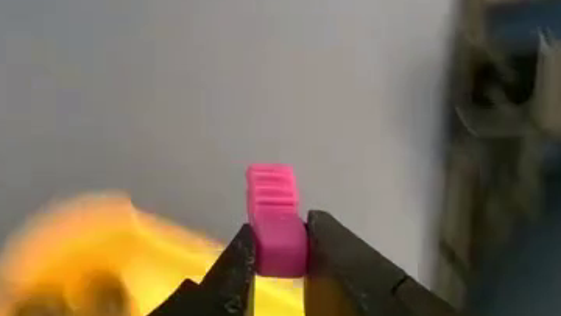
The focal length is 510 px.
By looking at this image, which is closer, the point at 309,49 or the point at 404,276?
the point at 404,276

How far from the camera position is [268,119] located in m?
0.233

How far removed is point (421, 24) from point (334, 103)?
7.9 centimetres

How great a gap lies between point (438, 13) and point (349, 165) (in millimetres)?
110

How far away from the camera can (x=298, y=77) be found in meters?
0.243

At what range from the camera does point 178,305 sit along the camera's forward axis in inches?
2.57

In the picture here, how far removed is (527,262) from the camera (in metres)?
0.302

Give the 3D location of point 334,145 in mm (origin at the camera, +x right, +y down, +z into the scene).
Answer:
(25, -6, 252)

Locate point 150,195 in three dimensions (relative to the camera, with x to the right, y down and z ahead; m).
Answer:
(-0.053, 0.015, 0.200)

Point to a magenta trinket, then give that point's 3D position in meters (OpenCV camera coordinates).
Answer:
(275,221), at (-0.001, 0.012, 0.099)

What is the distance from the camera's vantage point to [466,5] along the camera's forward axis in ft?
1.020

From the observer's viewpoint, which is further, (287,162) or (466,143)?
(466,143)

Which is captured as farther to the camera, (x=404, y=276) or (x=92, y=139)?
(x=92, y=139)

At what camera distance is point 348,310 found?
0.224 ft

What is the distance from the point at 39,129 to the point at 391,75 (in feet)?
0.590

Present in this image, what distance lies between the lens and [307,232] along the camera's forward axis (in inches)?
3.86

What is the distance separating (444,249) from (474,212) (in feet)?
0.095

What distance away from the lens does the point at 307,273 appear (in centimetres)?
8.9
